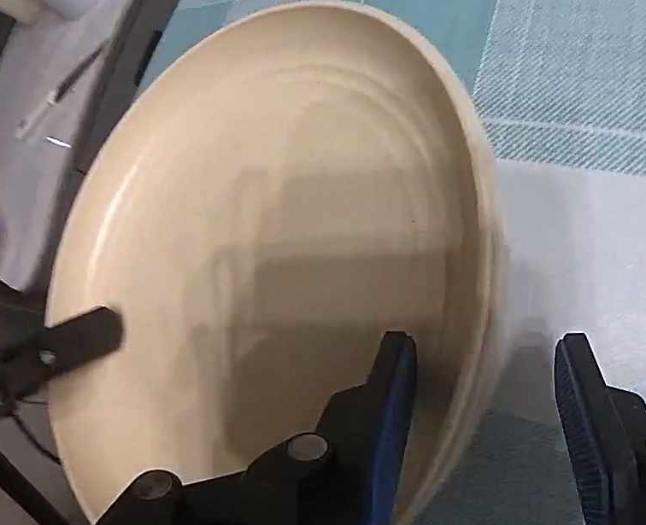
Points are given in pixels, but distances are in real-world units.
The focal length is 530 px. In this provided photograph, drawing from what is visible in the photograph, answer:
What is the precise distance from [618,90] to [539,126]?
0.027 metres

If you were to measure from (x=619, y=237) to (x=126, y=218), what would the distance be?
0.609 feet

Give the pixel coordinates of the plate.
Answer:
(288, 229)

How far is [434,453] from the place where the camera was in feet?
0.369

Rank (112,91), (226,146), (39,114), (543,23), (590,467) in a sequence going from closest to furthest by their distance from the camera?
(590,467), (543,23), (226,146), (112,91), (39,114)

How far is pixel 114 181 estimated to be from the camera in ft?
0.687

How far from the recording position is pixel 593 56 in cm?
14.0

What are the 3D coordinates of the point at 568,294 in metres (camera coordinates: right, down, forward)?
(0.067, 0.010, 0.133)

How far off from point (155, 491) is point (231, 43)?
0.155 m

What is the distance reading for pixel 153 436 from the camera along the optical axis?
0.612ft

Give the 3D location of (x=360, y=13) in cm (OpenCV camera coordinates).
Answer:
(0.8, -7.5, 14.7)

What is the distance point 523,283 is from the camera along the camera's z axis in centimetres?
14.1

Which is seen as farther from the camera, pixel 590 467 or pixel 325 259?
pixel 325 259

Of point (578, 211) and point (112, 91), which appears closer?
point (578, 211)

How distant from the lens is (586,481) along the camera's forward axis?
2.79 inches

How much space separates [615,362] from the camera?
12.3cm

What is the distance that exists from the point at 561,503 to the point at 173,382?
0.452 ft

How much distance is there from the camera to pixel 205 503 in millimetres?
79
